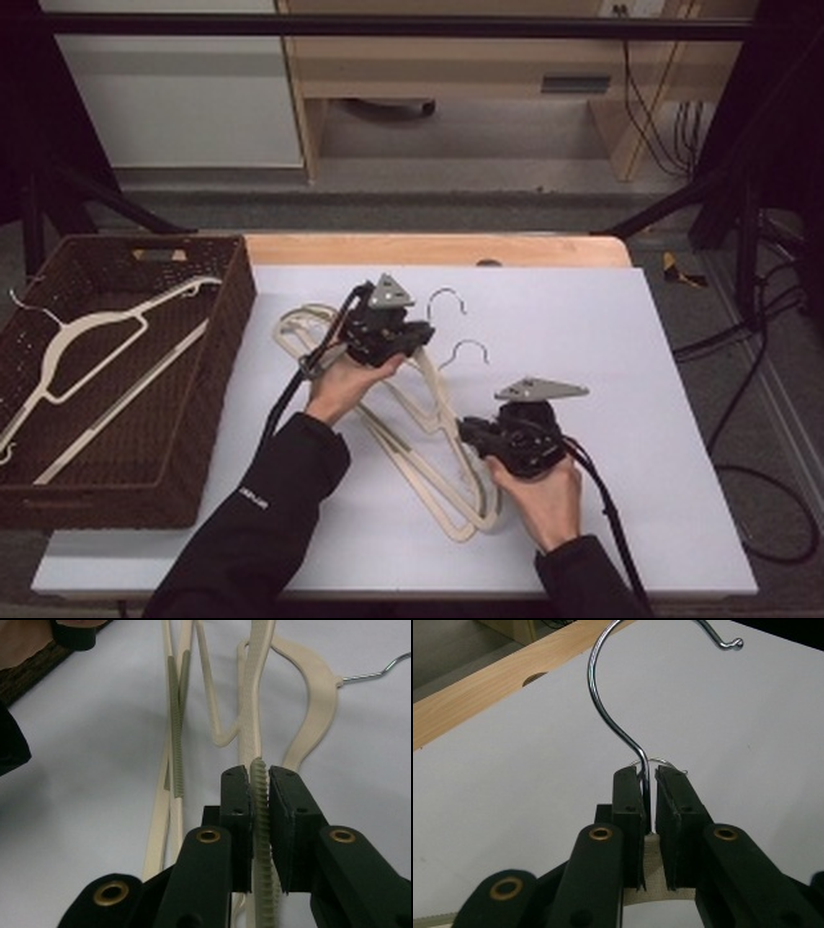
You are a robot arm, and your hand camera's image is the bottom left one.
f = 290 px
Camera-wise, the spot at (36, 675) or the spot at (282, 880), which is closer?
=> That's the spot at (282, 880).
Camera-wise, the spot at (362, 639) or the spot at (297, 758), which is closer?
=> That's the spot at (297, 758).
Camera-wise, the spot at (111, 716) or the spot at (281, 753), which is closer?
=> That's the spot at (281, 753).
Find the real distance, not the image one, between the spot at (297, 758) and the spot at (246, 644). (in cm)
=> 13.7 centimeters or so.
Measure the spot at (111, 716) to the spot at (362, 639), straight line. (in cm)
=> The distance is about 21.8 centimeters.
